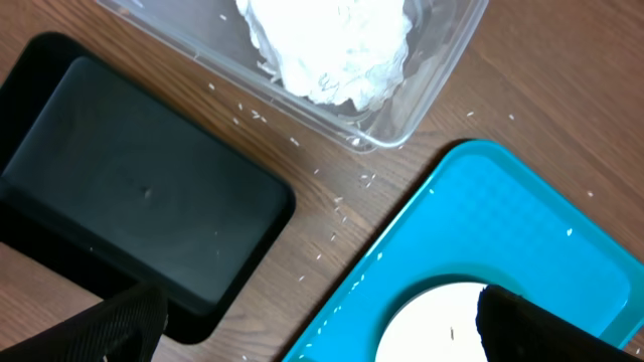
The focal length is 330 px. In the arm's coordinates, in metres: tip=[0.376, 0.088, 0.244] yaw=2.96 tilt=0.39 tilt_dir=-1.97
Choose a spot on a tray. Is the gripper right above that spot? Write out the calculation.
Tray: at (486, 227)
Spot straight below the gripper: (300, 196)
Gap right in the image ~ 0.203 m
Gap up in the image ~ -0.034 m
Image right, in the arm's axes = (cos(yaw), sin(yaw)) = (cos(2.96), sin(2.96)) = (-0.984, 0.181)
Image up, in the arm's axes = (-sin(yaw), cos(yaw)) = (-0.181, -0.984)
Move = gap right * image right + gap up * image up = 0.203 * (-0.984, 0.181) + (-0.034) * (-0.181, -0.984) = (-0.194, 0.070) m
Target = tip + move = (0.376, 0.088) + (-0.194, 0.070) = (0.182, 0.158) m
Distance to move = sqrt((-0.194)**2 + 0.070**2) = 0.206 m
Lined up (within 0.02 m)? 0.206 >= 0.02, so no
